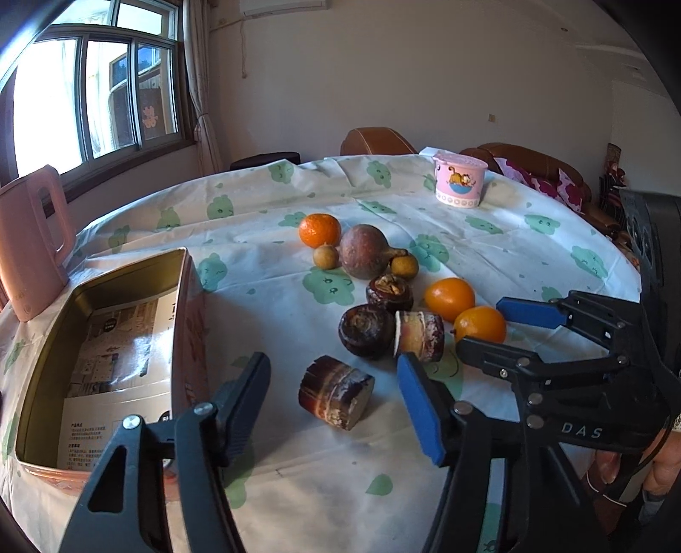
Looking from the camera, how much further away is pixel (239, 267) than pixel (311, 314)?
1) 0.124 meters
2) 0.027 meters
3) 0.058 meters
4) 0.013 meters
3)
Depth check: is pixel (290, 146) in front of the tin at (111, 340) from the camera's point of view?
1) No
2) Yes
1)
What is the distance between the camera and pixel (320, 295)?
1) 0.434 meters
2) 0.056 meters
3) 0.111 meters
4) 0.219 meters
4)
